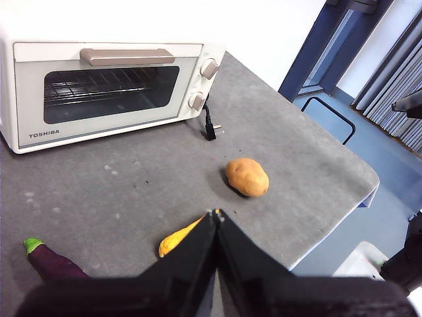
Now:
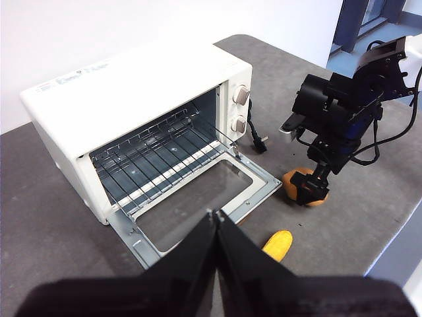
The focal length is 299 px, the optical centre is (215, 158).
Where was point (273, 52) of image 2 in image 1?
[235, 64]
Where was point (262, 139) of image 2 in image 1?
[214, 126]
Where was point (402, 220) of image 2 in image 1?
[326, 231]
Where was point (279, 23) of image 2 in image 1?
[244, 47]
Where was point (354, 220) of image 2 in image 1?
[285, 220]
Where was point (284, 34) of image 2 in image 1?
[245, 59]
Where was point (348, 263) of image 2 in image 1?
[274, 256]
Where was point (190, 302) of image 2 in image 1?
on the gripper
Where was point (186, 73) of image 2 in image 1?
[162, 21]
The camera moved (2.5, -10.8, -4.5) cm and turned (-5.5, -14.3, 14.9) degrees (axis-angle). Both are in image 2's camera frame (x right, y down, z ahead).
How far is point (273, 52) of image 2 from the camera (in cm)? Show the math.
Match in image 1: (235, 64)
Lens distortion: small
With the camera's turn undone = (235, 64) rotated by (5.5, 14.3, -14.9) degrees = (283, 15)
Disparity in y = 15 - 52 = -37 px
Pixels from centre = 15 - 158 = -143 px
Depth = (focal length * move down - pixels from centre * move ahead) / disparity = (299 * (-10.8) - (-143) * (-4.5)) / (-37) = (-3229.2 - 643.5) / (-37) = -3872.7 / (-37) = 104.7 cm
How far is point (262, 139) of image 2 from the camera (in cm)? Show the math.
Match in image 1: (214, 126)
Lens distortion: small
With the camera's turn undone = (214, 126) rotated by (5.5, 14.3, -14.9) degrees = (277, 87)
Disparity in y = 87 - 139 = -52 px
Pixels from centre = 87 - 158 = -71 px
Depth = (focal length * move down - pixels from centre * move ahead) / disparity = (299 * (-10.8) - (-71) * (-4.5)) / (-52) = (-3229.2 - 319.5) / (-52) = -3548.7 / (-52) = 68.2 cm
